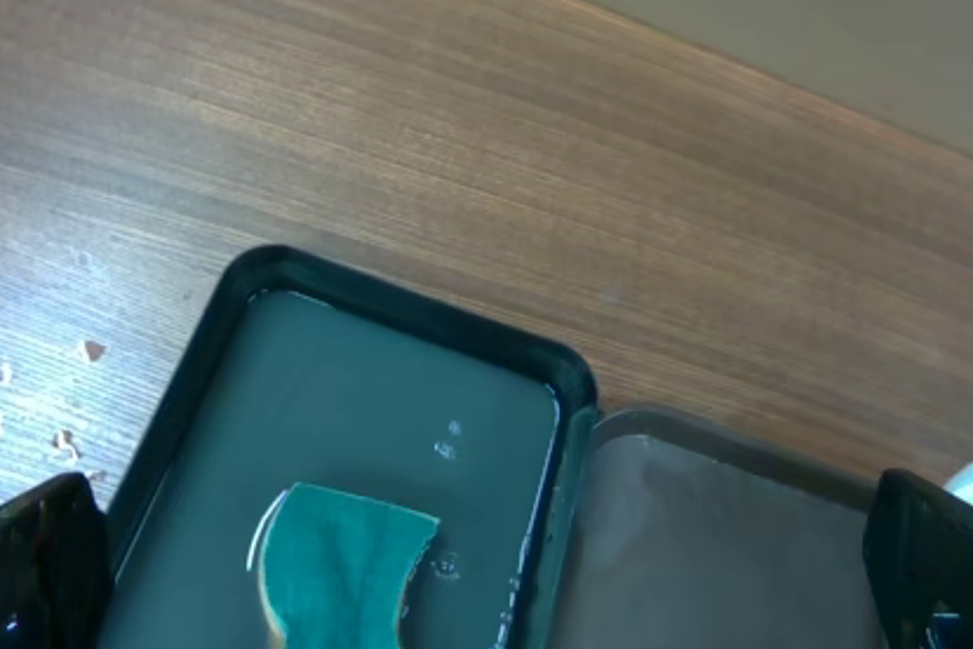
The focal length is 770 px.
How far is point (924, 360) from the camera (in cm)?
46.1
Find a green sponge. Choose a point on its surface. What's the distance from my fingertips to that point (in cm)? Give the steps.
Where the fingertips would meet: pixel (480, 513), depth ≈ 9.5 cm
Green sponge: pixel (341, 544), depth ≈ 32.7 cm
Ahead = object depth - fingertip depth = 32.7 - 9.5 = 23.2 cm
Right of the fingertips ≈ -6.2 cm
Down from the fingertips ≈ 9.6 cm
Straight-line distance = sqrt(ahead^2 + right^2 + down^2) = sqrt(23.2^2 + (-6.2)^2 + 9.6^2) = 25.9 cm
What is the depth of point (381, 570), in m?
0.33
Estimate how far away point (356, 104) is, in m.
0.46
